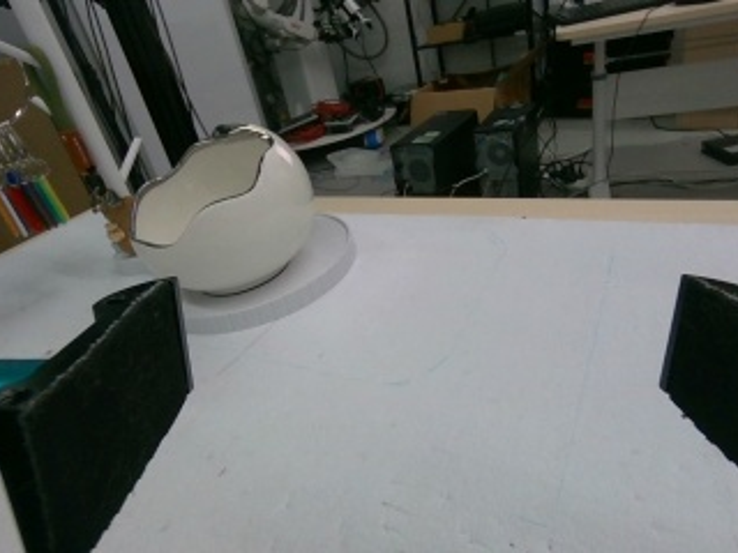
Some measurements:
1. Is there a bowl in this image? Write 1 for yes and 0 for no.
1
